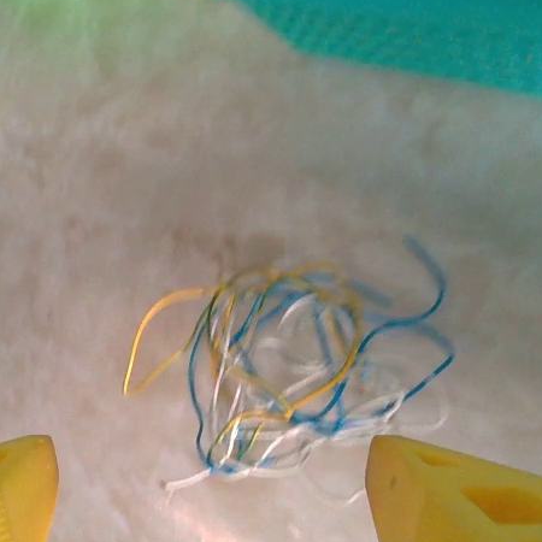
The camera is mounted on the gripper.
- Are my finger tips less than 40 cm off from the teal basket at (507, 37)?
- yes
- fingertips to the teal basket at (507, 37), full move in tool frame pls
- 10.3 cm to the right, then 7.8 cm up, then 11.5 cm forward
